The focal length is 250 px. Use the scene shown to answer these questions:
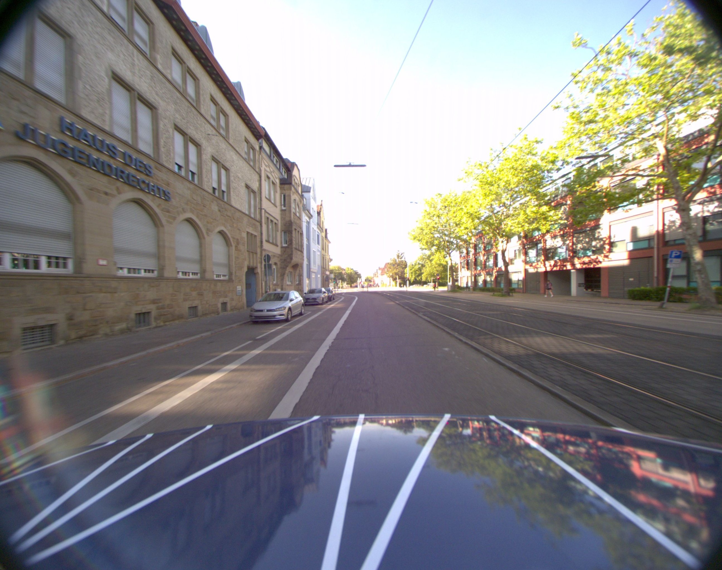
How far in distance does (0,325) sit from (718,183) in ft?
101

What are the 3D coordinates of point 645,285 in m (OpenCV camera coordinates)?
(20.93, -0.19, 18.73)

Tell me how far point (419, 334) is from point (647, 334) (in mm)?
6164

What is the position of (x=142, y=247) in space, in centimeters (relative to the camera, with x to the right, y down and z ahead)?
(-829, -152, 955)

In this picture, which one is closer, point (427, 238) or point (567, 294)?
point (567, 294)

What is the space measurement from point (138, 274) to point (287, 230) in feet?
52.0

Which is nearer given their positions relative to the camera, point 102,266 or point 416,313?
point 102,266

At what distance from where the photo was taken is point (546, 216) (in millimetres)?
22493

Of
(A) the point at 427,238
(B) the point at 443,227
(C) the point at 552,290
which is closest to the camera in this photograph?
(C) the point at 552,290

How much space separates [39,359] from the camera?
6128 millimetres

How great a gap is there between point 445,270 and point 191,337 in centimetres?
6656

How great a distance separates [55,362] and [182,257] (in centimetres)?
652

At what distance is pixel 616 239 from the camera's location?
2085 centimetres

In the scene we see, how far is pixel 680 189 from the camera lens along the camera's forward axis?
14528 mm

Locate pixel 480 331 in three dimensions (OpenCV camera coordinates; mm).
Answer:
(3573, 1315, 7652)

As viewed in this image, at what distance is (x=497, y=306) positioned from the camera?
15095 millimetres

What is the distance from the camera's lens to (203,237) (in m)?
12.8

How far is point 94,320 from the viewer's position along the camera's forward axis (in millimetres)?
7566

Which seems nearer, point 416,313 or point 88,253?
point 88,253

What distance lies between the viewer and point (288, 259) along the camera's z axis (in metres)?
24.4

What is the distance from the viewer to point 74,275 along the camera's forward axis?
7215 millimetres

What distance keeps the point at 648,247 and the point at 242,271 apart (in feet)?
94.8

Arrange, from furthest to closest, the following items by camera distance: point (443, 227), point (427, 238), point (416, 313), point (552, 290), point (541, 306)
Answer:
point (443, 227), point (427, 238), point (552, 290), point (541, 306), point (416, 313)
